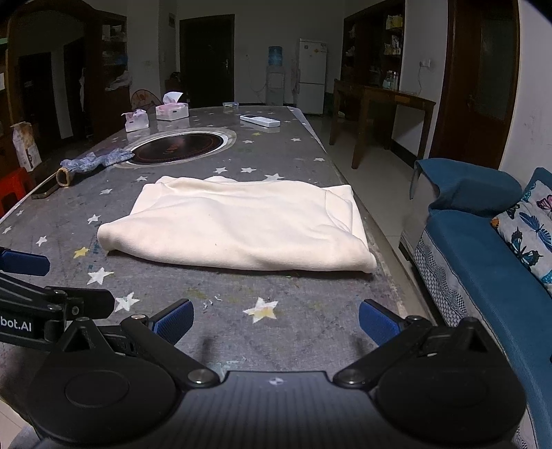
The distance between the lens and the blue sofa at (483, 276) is 0.7 meters.
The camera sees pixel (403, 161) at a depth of 2.6 meters.
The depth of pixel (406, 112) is 2.3 meters.
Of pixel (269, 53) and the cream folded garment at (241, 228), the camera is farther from pixel (269, 53).
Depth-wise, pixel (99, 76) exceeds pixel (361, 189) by 0.6 meters.
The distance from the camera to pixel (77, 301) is 0.1 meters.
